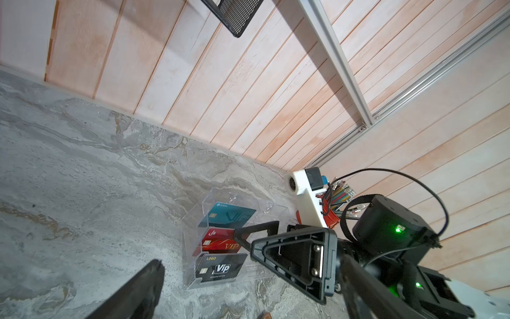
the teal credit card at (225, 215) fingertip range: 19.6 cm
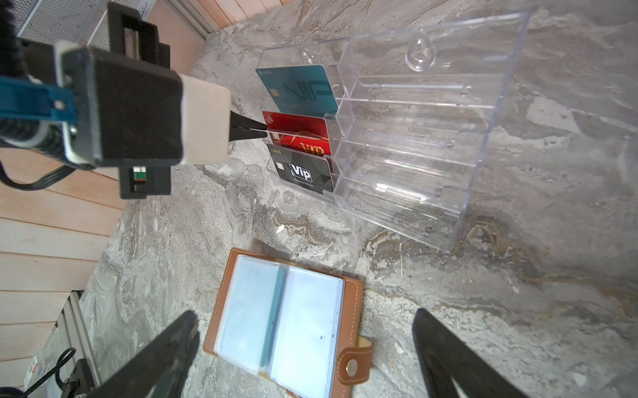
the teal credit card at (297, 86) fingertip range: 18.5 cm
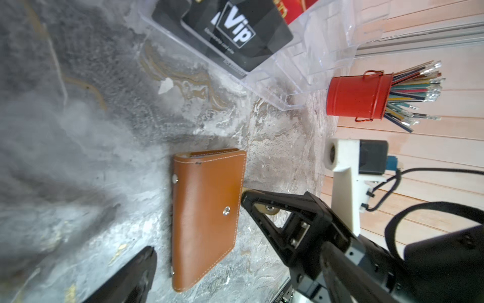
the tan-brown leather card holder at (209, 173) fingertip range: 6.2 cm
